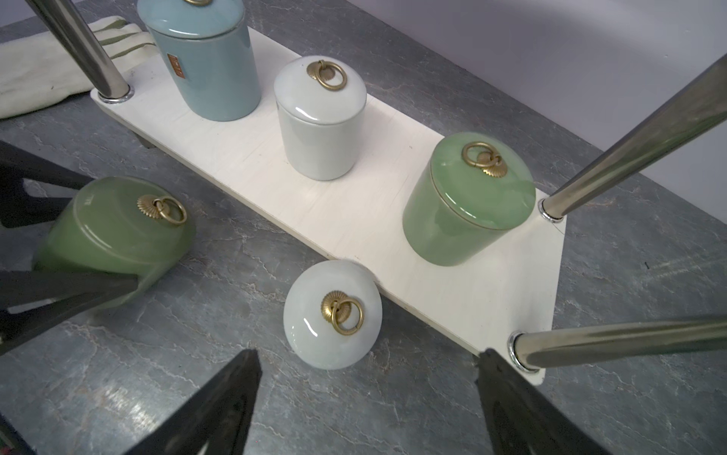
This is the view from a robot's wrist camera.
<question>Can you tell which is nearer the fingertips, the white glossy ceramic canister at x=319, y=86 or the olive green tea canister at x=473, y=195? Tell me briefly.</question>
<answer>The olive green tea canister is closer.</answer>
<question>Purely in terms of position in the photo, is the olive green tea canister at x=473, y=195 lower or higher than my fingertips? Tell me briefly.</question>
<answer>In the photo, the olive green tea canister at x=473, y=195 appears higher than the fingertips.</answer>
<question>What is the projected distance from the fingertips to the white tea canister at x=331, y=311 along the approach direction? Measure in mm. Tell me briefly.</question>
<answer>72 mm ahead.</answer>
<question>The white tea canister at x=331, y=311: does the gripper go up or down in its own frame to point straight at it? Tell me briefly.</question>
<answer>Go down.</answer>
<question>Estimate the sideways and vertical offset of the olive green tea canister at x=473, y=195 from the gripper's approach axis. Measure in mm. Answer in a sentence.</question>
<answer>The gripper should go 71 mm to the right and 26 mm up.</answer>
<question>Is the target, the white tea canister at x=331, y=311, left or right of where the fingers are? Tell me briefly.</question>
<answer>Left, as far as I can tell.</answer>
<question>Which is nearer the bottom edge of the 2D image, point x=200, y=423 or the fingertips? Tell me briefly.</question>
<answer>Point x=200, y=423 is closer to the bottom edge than the fingertips.</answer>
